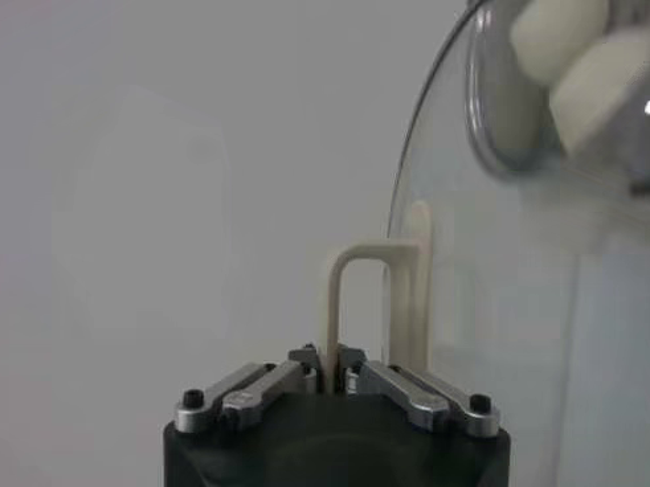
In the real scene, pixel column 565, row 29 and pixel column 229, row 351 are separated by 18.0in, point to point.
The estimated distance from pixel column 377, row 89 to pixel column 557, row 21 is 9.4in.
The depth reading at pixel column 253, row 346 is 20.9in.
